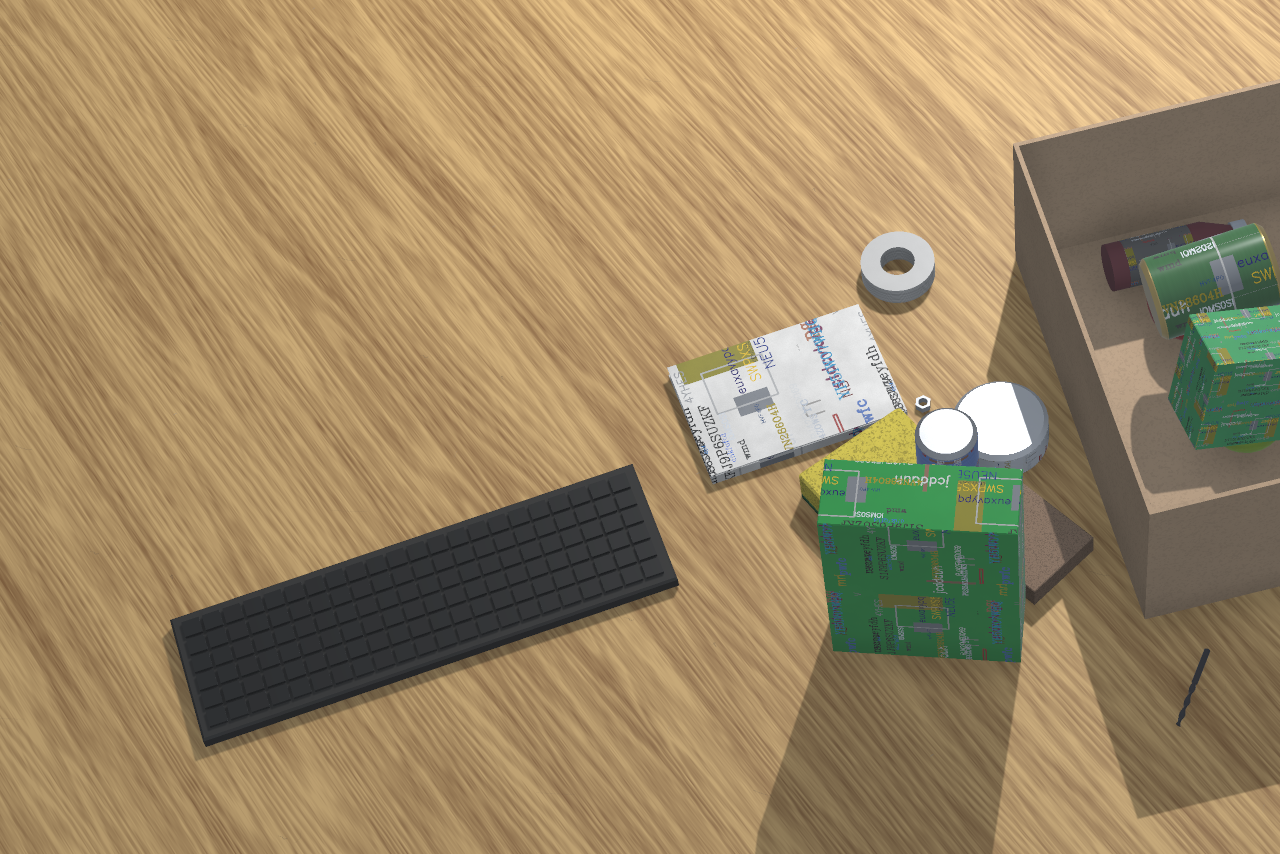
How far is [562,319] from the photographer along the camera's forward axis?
9.294ft

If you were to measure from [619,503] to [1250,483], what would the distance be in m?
0.55

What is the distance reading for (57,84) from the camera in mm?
3069

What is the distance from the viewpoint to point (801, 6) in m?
3.01

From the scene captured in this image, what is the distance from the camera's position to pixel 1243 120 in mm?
2706

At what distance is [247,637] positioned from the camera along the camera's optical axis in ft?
8.74

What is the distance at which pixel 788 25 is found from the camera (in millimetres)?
2999

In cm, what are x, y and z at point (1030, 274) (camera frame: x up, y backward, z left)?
(13.8, -274.7, -35.4)

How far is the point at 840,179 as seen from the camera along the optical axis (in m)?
2.89

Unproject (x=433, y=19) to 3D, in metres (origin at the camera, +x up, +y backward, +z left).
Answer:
(0.411, -3.058, 0.208)

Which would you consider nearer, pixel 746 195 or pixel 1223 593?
pixel 1223 593

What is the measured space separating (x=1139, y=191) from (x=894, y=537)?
0.51 m

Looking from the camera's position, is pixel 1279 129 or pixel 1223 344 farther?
pixel 1279 129

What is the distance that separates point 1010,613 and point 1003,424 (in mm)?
225

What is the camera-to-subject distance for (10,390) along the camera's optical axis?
2.86m

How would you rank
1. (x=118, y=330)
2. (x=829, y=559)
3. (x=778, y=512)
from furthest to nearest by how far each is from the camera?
1. (x=118, y=330)
2. (x=778, y=512)
3. (x=829, y=559)

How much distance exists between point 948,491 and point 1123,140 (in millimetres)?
441
